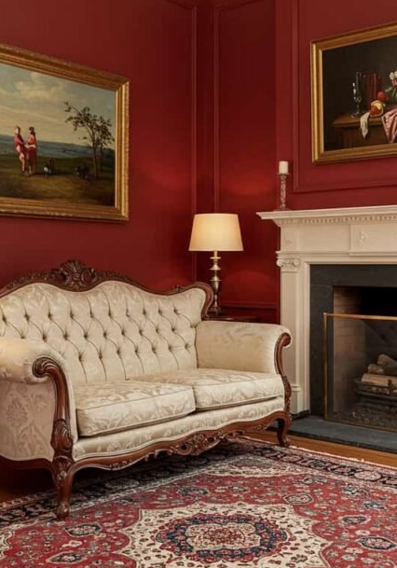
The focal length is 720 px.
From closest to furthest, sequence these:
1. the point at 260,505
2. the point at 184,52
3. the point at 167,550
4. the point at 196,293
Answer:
the point at 167,550, the point at 260,505, the point at 196,293, the point at 184,52

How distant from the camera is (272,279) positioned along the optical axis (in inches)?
198

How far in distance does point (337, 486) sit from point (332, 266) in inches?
67.0

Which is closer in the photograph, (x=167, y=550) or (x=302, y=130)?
(x=167, y=550)

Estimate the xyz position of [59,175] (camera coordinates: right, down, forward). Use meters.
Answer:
(-0.84, -0.65, 4.33)

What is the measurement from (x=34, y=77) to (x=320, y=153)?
1.82 metres

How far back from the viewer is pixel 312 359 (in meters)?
4.65

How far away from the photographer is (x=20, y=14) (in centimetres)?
417

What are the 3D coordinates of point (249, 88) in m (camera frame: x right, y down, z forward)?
(0.37, -1.41, 5.19)

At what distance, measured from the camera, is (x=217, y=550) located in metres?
2.50

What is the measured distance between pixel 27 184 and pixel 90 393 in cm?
152

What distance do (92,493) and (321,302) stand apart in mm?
2091

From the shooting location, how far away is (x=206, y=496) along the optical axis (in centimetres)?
311

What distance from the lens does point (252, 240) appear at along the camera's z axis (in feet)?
16.9

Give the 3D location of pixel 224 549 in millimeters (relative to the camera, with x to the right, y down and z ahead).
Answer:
(90, 933, 2507)

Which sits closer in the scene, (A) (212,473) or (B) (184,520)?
(B) (184,520)

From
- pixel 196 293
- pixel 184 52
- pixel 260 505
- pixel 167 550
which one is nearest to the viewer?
pixel 167 550

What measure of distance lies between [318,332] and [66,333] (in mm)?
1715

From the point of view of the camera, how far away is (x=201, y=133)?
538 cm

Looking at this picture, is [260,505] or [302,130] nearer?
[260,505]

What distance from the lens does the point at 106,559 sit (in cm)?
243

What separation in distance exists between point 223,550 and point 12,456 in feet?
3.65

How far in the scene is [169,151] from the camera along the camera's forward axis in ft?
16.9
